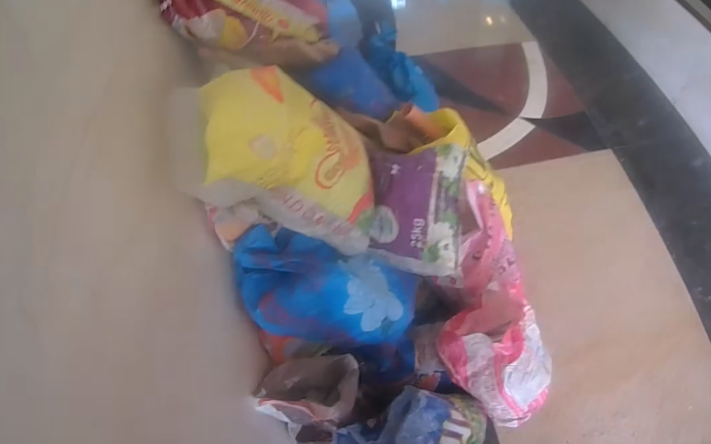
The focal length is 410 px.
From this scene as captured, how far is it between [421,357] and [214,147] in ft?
2.671

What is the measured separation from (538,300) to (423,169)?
0.759m

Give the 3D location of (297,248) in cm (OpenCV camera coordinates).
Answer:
(-14.1, 6.4, 98.3)

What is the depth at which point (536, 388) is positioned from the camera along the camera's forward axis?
41.96 inches

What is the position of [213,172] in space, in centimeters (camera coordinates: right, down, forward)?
(-23.2, -7.5, 63.3)

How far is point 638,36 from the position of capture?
175.1 centimetres

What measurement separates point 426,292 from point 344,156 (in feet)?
2.062

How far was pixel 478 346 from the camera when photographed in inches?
36.07

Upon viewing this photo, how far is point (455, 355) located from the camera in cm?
102.0

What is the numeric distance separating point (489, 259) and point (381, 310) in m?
0.345

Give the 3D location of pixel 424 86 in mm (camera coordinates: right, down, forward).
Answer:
(283, -578, 1666)

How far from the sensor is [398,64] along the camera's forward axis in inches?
61.62

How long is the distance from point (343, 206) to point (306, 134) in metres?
0.232

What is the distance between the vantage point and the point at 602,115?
173.8 cm

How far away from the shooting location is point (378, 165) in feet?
3.534

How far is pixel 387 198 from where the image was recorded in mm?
1035

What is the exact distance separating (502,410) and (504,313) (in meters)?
0.338

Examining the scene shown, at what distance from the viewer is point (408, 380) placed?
3.643ft
